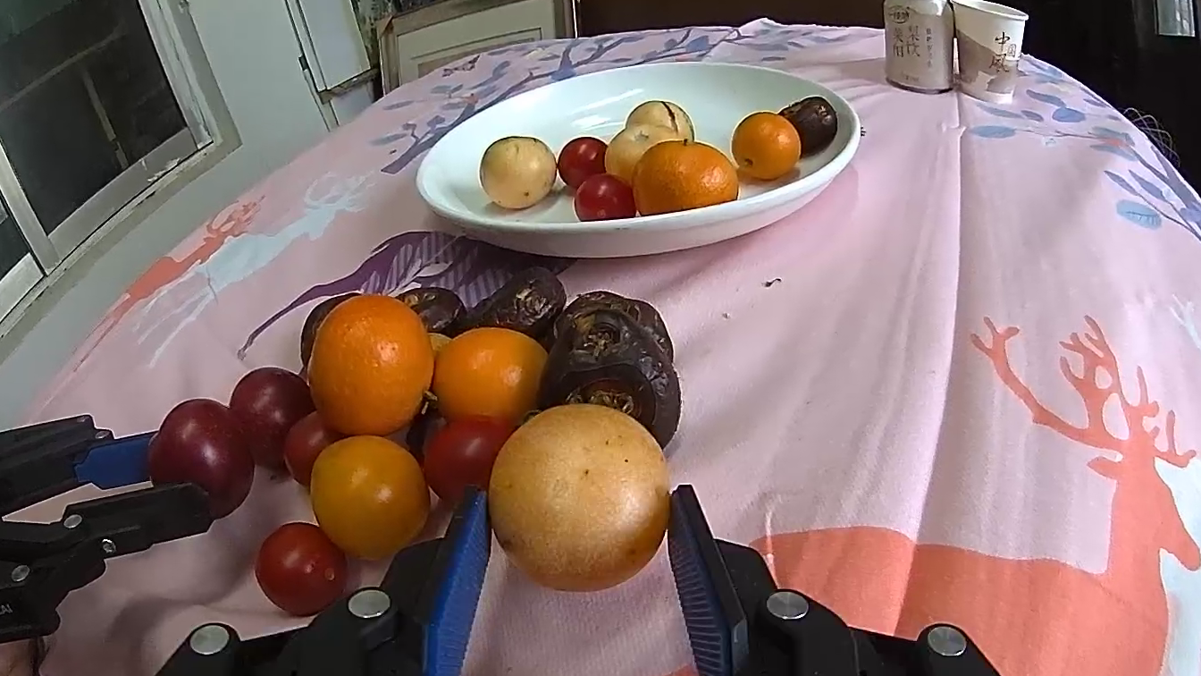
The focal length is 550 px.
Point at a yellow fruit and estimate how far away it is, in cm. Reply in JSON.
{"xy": [579, 488], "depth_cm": 11.2}
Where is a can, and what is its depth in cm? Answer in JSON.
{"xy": [917, 16], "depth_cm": 32.2}
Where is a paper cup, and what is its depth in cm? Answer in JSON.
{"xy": [986, 29], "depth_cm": 28.9}
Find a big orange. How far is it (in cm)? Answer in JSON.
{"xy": [371, 363], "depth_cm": 15.2}
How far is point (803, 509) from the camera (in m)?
0.137
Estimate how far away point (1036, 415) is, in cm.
13.3
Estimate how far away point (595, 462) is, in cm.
11.6
